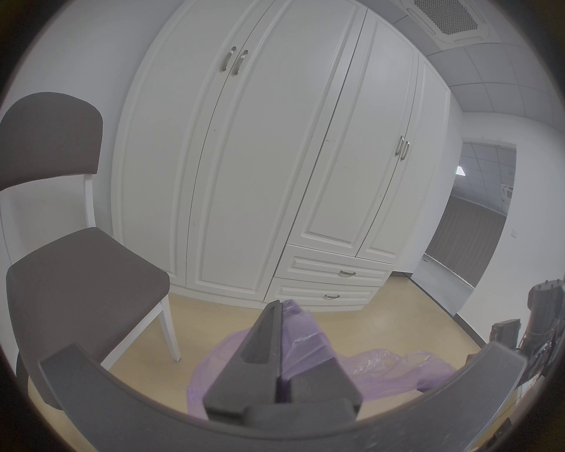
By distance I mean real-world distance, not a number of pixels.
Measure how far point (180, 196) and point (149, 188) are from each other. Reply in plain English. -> Looks like 13.6 centimeters.
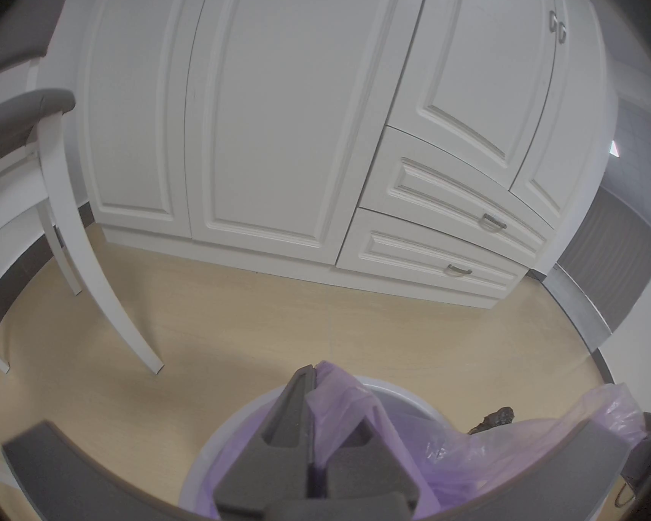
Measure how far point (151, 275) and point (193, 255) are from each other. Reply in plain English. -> Looks like 13.7 centimeters.
